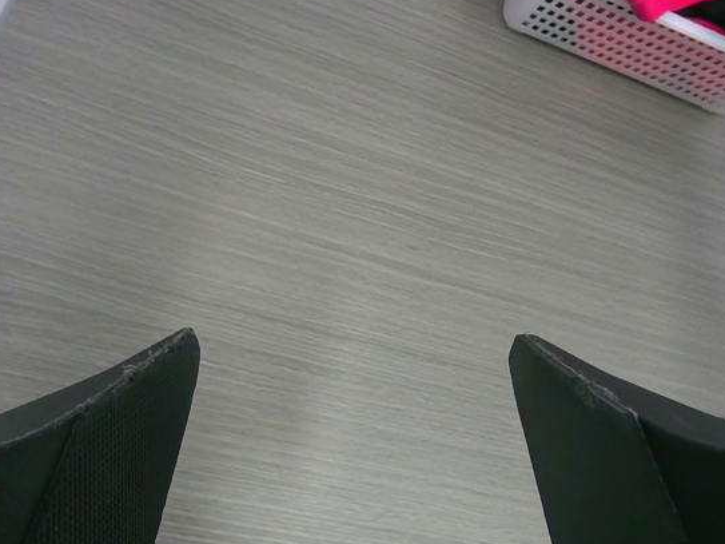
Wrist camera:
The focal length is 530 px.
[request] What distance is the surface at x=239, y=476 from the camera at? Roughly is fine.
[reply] Around 35 cm.
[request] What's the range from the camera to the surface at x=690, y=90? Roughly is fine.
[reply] Around 52 cm.
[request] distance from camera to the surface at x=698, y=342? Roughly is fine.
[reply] Around 47 cm.
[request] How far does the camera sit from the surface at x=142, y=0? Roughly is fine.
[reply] Around 42 cm.
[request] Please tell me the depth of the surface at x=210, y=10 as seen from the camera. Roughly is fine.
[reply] Around 43 cm.
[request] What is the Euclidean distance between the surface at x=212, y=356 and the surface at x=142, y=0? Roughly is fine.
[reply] Around 29 cm.
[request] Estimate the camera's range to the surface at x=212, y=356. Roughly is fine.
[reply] Around 36 cm.
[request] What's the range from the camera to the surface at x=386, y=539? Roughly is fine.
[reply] Around 36 cm.
